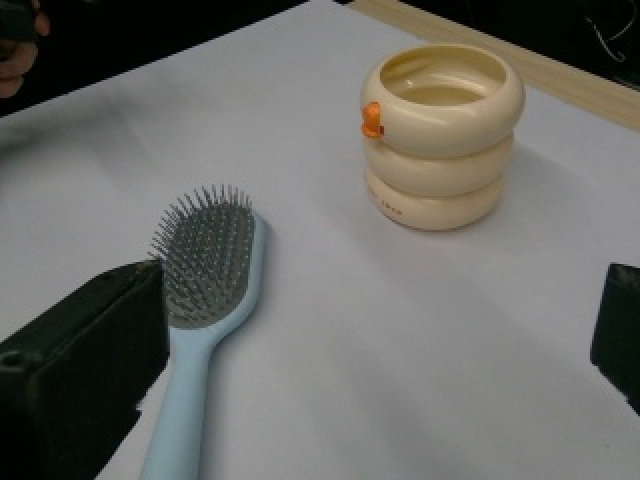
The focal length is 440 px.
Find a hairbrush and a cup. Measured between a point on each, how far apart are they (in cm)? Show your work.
Hairbrush: at (203, 301), depth ~ 26.7 cm
Cup: at (439, 137), depth ~ 25.1 cm
Gap across the image ~ 17.1 cm
Depth gap = 26.7 - 25.1 = 1.6 cm
Distance = sqrt(gap across the image**2 + depth gap**2) = sqrt(17.1**2 + 1.6**2) = 17.2 cm
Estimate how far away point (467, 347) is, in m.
0.255
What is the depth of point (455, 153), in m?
0.258
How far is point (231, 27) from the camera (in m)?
0.659
